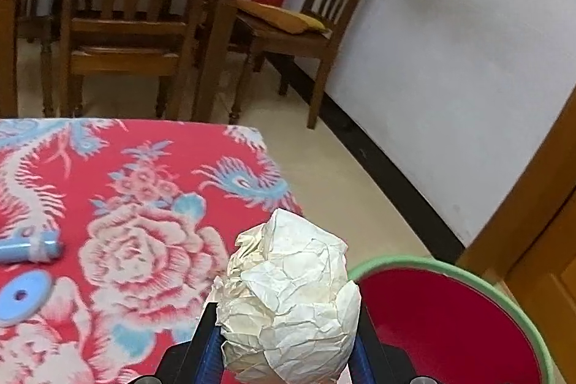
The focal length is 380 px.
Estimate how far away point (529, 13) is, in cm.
84.3
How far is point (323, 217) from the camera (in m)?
1.279
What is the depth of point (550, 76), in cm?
83.5
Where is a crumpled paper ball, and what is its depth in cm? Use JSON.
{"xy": [290, 306], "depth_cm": 9.0}
